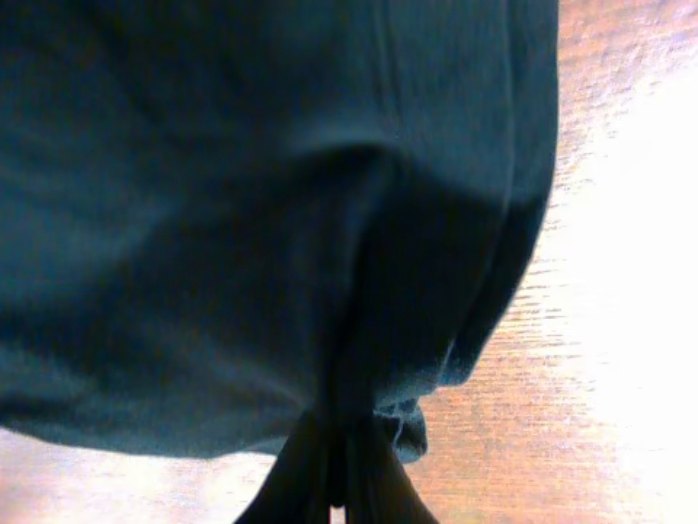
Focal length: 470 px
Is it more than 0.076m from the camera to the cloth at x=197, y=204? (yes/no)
yes
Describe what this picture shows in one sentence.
A close-up, slightly blurry view of a dark bluish cloth bunched up on a shiny wood-grained surface, with dark gripper tips at the bottom edge.
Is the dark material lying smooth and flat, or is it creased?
creased
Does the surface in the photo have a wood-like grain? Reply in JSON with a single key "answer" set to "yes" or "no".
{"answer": "yes"}
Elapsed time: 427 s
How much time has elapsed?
427 s
